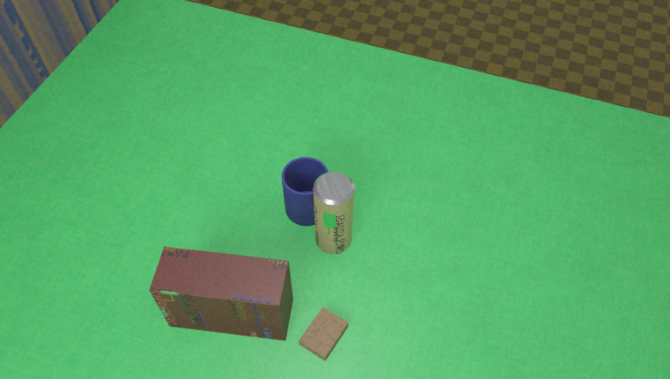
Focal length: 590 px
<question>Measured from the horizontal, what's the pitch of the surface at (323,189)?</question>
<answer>0°.</answer>
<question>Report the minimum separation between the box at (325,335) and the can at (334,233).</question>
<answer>87 mm.</answer>
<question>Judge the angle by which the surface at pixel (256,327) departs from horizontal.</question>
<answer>90°.</answer>
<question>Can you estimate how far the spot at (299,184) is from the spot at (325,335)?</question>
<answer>241 mm.</answer>
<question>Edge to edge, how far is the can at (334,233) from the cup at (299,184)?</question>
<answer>10 mm.</answer>
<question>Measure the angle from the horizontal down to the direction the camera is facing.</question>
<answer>54°.</answer>
